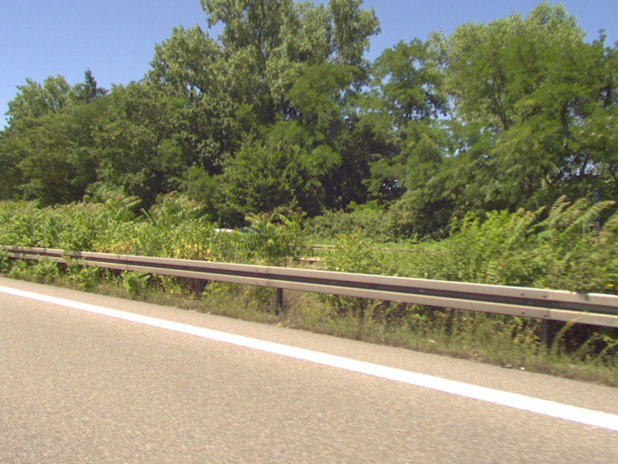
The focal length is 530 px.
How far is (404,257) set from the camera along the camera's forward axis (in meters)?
7.98

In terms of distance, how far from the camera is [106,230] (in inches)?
515

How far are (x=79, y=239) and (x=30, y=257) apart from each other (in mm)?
2338

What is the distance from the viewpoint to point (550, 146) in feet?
93.7

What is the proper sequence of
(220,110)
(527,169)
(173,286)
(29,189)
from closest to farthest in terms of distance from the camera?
1. (173,286)
2. (527,169)
3. (220,110)
4. (29,189)

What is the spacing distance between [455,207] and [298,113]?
73.9 ft

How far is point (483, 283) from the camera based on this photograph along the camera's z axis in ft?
19.5

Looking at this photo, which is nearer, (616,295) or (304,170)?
(616,295)

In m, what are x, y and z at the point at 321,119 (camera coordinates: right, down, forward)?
(1.10, -9.37, 45.56)

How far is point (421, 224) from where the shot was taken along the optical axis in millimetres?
34508

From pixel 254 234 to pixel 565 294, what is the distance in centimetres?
649

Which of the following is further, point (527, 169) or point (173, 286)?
point (527, 169)

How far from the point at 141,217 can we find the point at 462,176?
2236cm

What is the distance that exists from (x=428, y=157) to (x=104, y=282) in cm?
2631

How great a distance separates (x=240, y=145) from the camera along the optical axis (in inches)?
2013

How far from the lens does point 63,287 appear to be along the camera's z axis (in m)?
11.4

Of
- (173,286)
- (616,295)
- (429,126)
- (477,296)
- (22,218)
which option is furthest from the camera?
(429,126)

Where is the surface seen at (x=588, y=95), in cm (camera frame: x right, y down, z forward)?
(1469, -700, 2825)

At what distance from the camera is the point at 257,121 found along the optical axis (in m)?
53.7

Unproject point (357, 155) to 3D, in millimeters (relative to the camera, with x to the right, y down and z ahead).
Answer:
(4470, -6920, 49649)

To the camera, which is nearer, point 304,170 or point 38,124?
point 304,170

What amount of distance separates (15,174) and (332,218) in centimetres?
5496

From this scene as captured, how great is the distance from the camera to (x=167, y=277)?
33.0 feet
